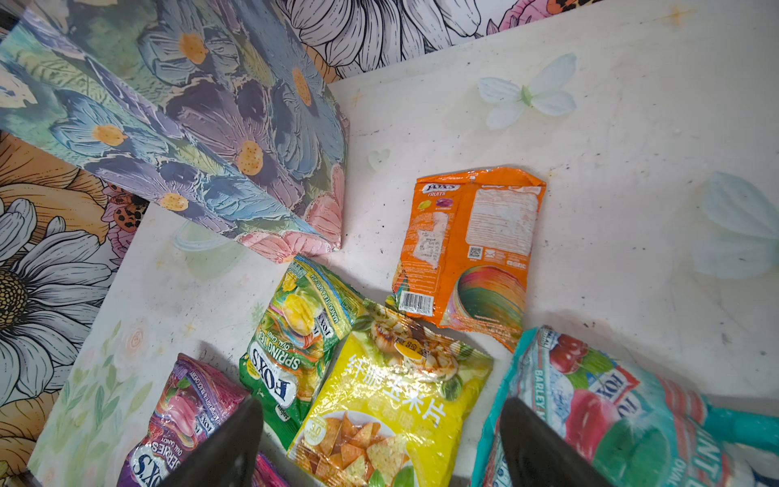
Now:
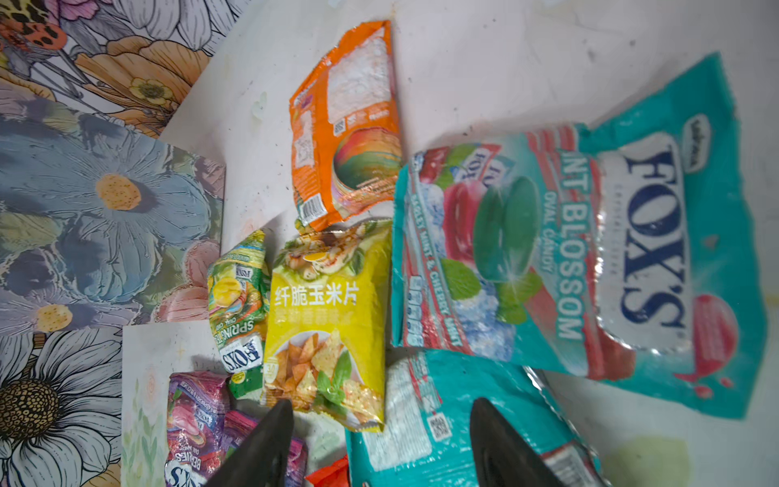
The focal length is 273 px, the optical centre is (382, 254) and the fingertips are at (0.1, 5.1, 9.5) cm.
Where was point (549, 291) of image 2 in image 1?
out of view
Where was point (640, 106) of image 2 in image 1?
[762, 418]
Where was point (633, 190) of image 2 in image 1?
out of view
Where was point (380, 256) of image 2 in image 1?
[474, 393]
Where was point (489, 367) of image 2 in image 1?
out of view
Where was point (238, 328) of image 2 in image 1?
[285, 357]
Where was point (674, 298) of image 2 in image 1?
out of view
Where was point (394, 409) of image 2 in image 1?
out of view
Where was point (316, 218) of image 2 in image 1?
[416, 313]
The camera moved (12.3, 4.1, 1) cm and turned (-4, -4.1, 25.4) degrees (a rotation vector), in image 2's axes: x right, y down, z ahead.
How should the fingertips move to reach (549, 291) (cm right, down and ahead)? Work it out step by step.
Match in image 1: out of view, so can't triangulate
Depth ≈ 13.3 cm
Right of the camera = (x − centre x) × depth ÷ focal length = (549 − 382) × 13.3 ÷ 273 = 8.1 cm
Down from the camera = (y − centre y) × depth ÷ focal length = (291 − 254) × 13.3 ÷ 273 = 1.8 cm
From the fingertips = (right, down, depth) − fingertips = (8.1, 1.8, 13.3) − (0.1, 5.1, 9.5) = (8.0, -3.3, 3.8) cm
If I closed now, would that point be between the fingertips? no
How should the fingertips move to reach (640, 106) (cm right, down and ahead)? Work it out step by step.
Match in image 1: (762, 418)
Lens distortion: small
Corrected for the turn = (762, 418) rotated by (4, 4.1, -25.4) degrees = (853, 214)
Shift in x = 853 − 640 = 213 px
Pixels from centre = 853 − 382 = 471 px
Depth = (focal length × move right − pixels from centre × move ahead) ÷ shift = (273 × 12.3 − 471 × 1) ÷ 213 = (3357.9 − 471) ÷ 213 = 2886.9 ÷ 213 = 13.6 cm
Right of the camera ≈ 12.9 cm
Down from the camera ≈ -6.9 cm
From the fingertips = (right, down, depth) − fingertips = (12.9, -6.9, 13.6) − (0.1, 5.1, 9.5) = (12.8, -12.0, 4.1) cm
If I closed now, would that point be between the fingertips? no
